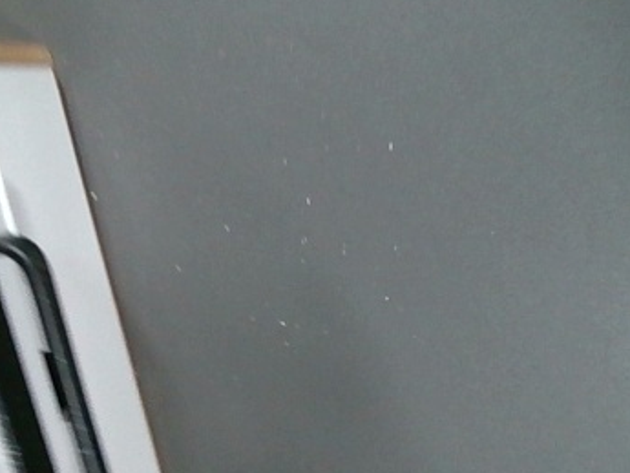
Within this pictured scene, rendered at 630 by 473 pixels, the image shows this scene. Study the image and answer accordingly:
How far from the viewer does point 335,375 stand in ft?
1.559

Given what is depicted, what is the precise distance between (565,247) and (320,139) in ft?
0.543

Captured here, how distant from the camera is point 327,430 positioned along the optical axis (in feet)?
1.589

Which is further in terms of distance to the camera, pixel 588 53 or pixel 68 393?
pixel 588 53

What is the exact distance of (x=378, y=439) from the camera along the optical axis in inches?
19.06

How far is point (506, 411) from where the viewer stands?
18.74 inches

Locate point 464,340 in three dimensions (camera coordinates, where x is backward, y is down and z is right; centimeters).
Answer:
(-46.6, 6.9, 9.7)

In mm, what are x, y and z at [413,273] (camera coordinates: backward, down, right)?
(-457, 24, 62)

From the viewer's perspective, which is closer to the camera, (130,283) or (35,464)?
(35,464)

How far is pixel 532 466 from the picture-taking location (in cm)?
48.4

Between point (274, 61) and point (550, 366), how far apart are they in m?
0.262

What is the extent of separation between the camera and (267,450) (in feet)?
1.605

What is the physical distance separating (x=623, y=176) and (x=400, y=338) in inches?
6.56

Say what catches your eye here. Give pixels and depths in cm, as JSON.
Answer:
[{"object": "black bar handle", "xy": [77, 399], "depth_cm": 30.5}]

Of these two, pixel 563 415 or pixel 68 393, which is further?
pixel 563 415

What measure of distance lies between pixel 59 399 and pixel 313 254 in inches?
7.56

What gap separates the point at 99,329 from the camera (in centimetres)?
42.2

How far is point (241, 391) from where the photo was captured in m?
0.480
